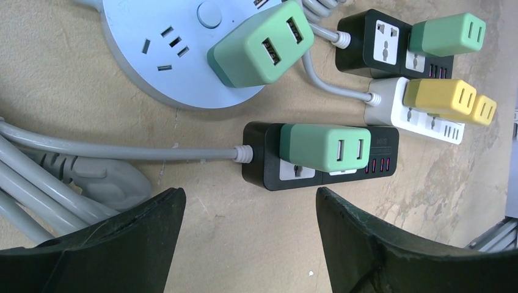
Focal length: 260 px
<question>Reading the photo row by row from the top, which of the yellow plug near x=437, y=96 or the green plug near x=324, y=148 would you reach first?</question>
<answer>the yellow plug</answer>
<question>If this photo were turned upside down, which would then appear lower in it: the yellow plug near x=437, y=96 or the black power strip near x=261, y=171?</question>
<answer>the yellow plug</answer>
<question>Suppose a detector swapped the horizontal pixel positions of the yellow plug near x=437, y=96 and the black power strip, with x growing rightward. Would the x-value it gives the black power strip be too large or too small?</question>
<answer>too large</answer>
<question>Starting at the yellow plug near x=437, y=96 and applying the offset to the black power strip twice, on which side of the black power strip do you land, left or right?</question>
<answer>left</answer>
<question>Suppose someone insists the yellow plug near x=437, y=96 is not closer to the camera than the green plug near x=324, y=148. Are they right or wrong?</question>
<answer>right</answer>
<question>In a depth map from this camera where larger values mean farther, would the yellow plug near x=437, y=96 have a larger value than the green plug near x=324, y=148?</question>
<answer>yes</answer>
